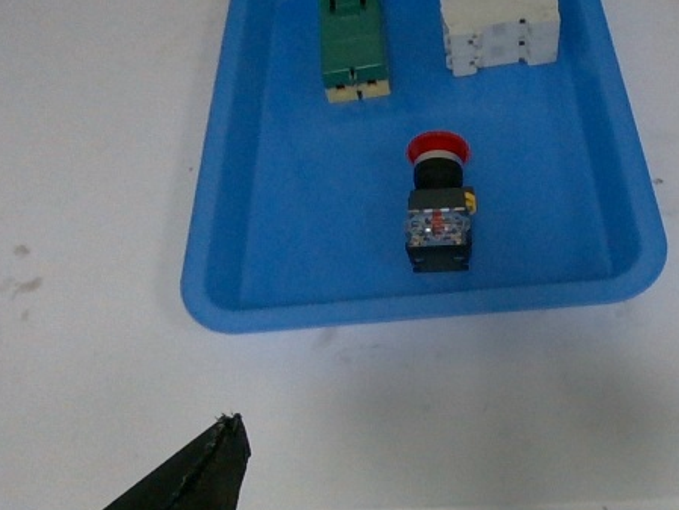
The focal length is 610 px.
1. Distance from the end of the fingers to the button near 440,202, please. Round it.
Roughly 10 in.
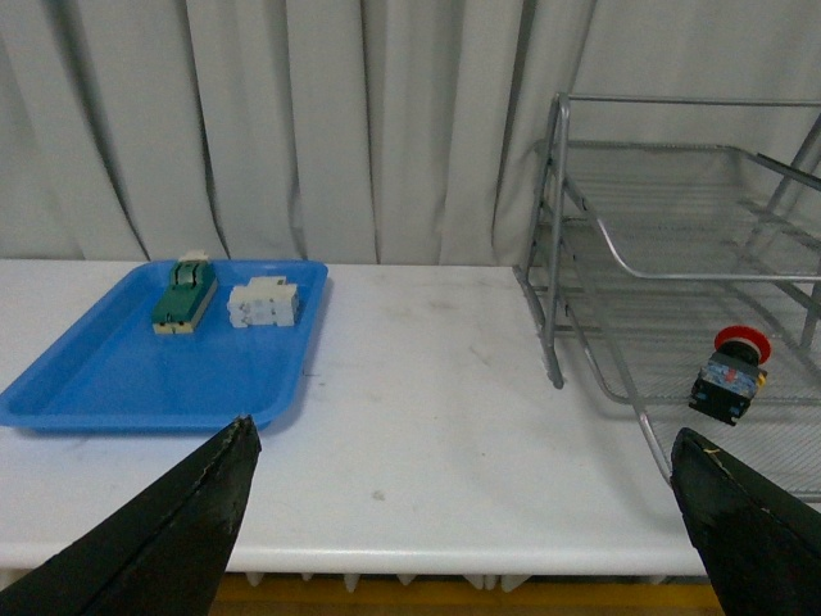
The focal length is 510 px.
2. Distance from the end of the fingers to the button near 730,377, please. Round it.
Roughly 13 in.
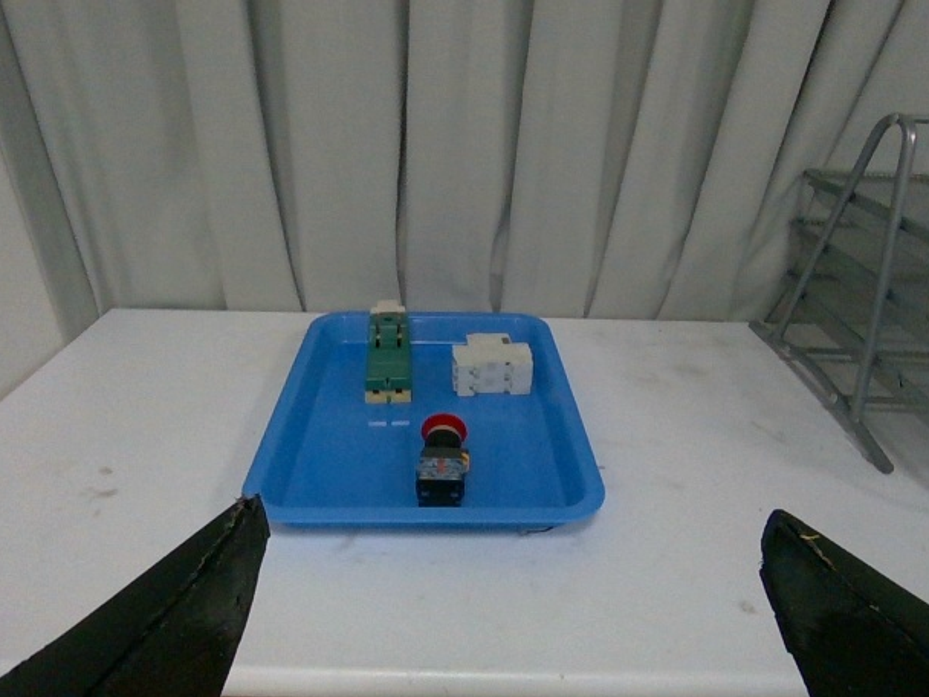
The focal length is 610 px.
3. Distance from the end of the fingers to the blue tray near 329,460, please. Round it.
Roughly 17 in.
